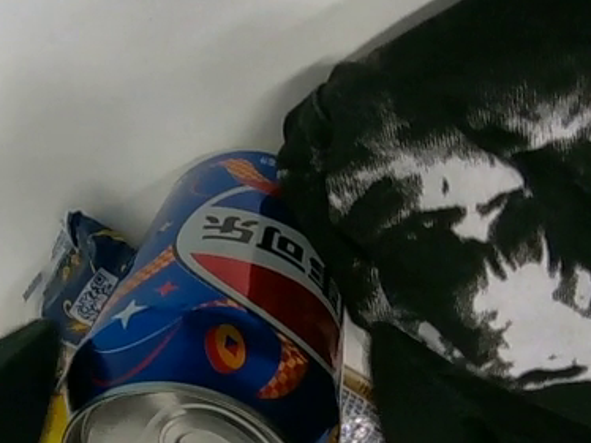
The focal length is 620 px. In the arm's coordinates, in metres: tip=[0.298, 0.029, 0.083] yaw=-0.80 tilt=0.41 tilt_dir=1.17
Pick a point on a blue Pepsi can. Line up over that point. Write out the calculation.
Blue Pepsi can: pixel (207, 383)
Spot straight below the gripper: (210, 332)
Gap right in the image ≈ 0.006 m
Gap up in the image ≈ 0.011 m, ignoring height (the point only appears below the landing spot because of the viewpoint)
Image right, in the arm's axes = (cos(yaw), sin(yaw)) = (cos(-0.80), sin(-0.80)) = (0.697, -0.717)
Image up, in the arm's axes = (-sin(yaw), cos(yaw)) = (0.717, 0.697)
Move = gap right · image right + gap up · image up = 0.006 · (0.697, -0.717) + 0.011 · (0.717, 0.697) = (0.012, 0.003) m
New position = tip + move = (0.298, 0.029) + (0.012, 0.003) = (0.310, 0.032) m
Length of the move = √(0.012² + 0.003²) = 0.012 m
Lined up before the move (within 0.02 m)? 0.012 < 0.02, so yes
